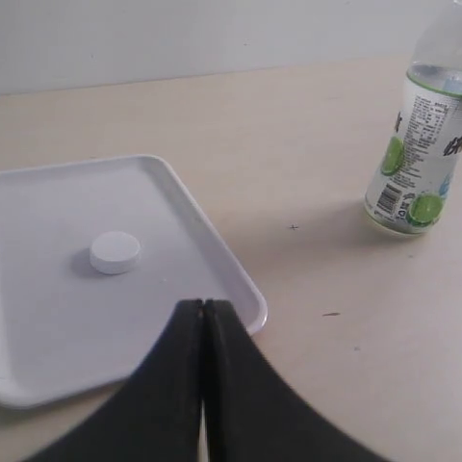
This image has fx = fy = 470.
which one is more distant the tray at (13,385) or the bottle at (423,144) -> bottle
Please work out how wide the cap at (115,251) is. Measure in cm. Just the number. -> 3.9
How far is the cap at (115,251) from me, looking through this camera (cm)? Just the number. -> 37.9
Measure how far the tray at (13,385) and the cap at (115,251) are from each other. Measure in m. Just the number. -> 0.123
